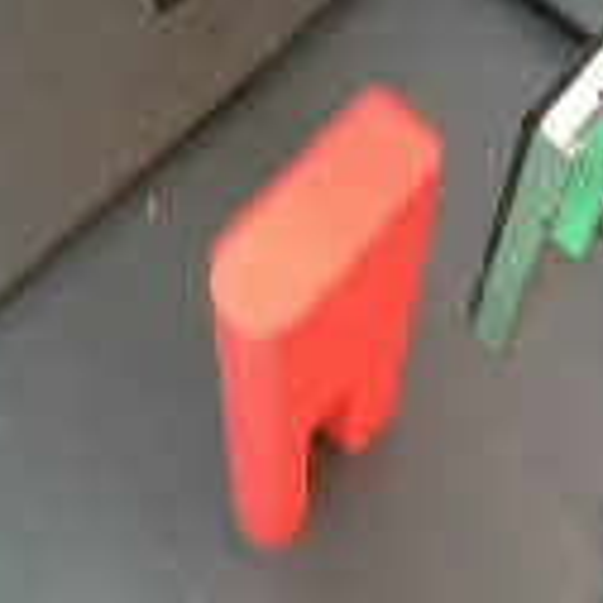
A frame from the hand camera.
1. What's the z-distance of pixel 346,265 from the camera? (Unit: inches) A rough figure will do. Say it as you would aloud.
Seven inches
2. Estimate how far from the lens pixel 78,423 is. (Unit: inches) A rough figure will do. Say it as you would aloud.
Ten inches
3. How far does pixel 165,591 lie from the point of view of this shot? (Unit: inches) A rough figure will do. Say it as you would aloud.
Nine inches
4. Depth of pixel 428,366 from the viewer? (Unit: inches) A rough figure will do. Say it as you would aloud.
Eleven inches
5. Which is closer to where the photo was taken from, pixel 370,50 or pixel 533,543?
Pixel 533,543
6. Estimate the distance that separates pixel 428,366 and pixel 78,423. (Unit: inches) A rough figure will do. Say it as you would aloud.
Five inches
